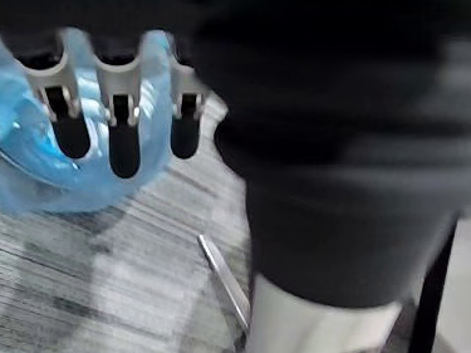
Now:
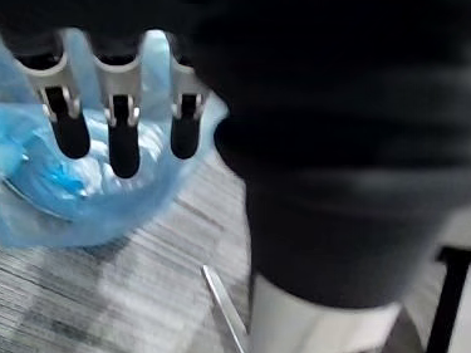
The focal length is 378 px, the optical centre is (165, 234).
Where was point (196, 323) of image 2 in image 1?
[196, 292]
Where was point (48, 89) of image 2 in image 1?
on the gripper
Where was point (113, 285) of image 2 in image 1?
[112, 259]
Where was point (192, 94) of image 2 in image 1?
on the gripper
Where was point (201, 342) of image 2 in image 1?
[202, 310]
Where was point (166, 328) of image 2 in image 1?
[167, 299]
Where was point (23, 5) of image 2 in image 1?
on the gripper
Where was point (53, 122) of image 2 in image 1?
on the gripper
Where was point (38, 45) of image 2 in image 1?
on the gripper
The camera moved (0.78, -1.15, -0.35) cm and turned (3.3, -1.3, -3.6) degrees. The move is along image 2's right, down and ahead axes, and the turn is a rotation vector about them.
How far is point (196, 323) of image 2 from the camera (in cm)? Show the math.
In image 1: (196, 292)
Lens distortion: small
Corrected for the turn = (196, 292) rotated by (-3.3, 1.3, 3.6) degrees = (201, 317)
Parallax in y = 317 - 323 = -6 px, too small to triangulate
Depth ≈ 67.3 cm
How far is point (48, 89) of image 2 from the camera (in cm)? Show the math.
In image 1: it moves with the camera, so can't triangulate
Depth ≈ 13.0 cm
